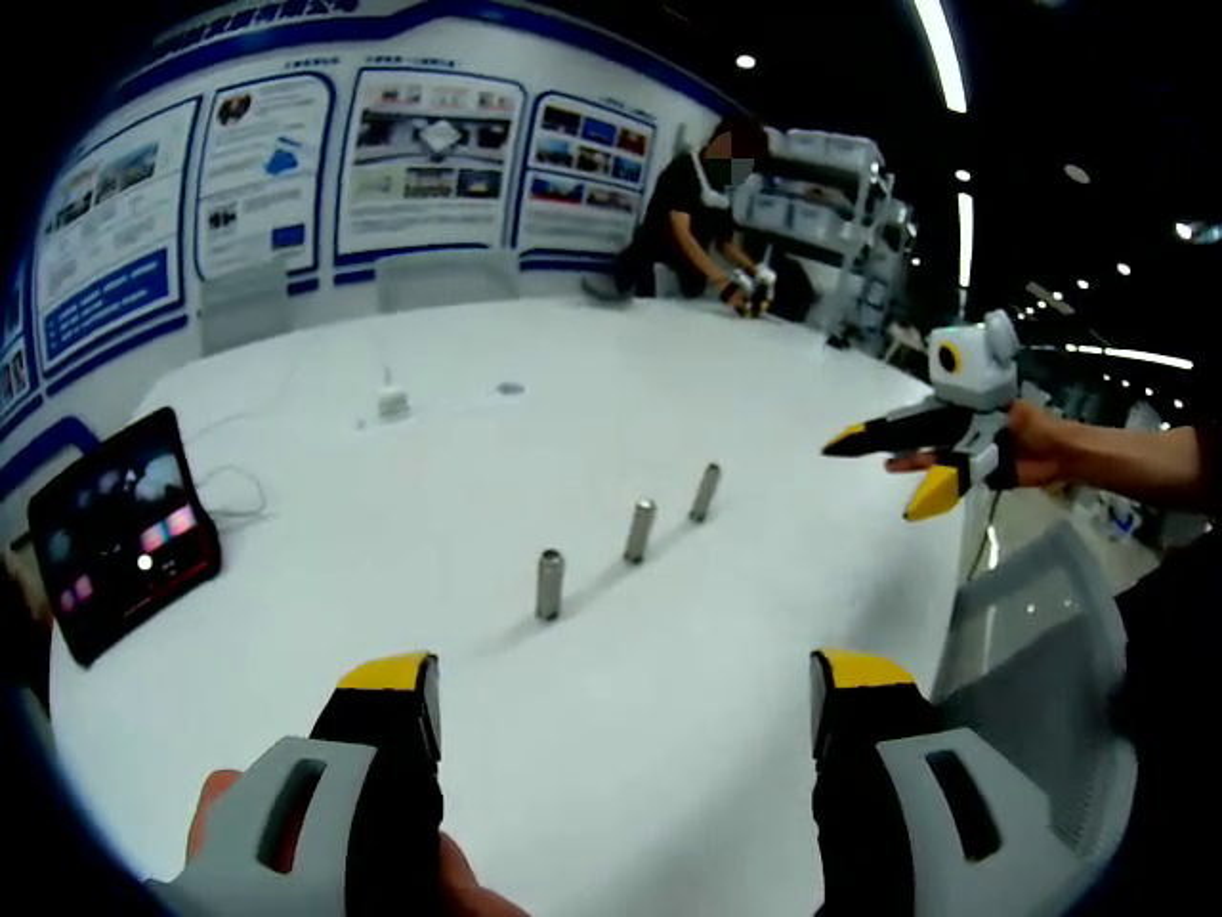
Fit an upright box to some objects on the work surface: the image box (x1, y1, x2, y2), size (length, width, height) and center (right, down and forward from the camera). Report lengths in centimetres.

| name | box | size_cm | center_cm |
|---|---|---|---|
| silver metal cylinder | [535, 548, 565, 621] | [1.5, 0.7, 5.7] | [-3.8, 8.2, 23.6] |
| silver metal cylinder | [624, 499, 657, 564] | [1.4, 0.6, 5.3] | [2.1, 5.8, 29.5] |

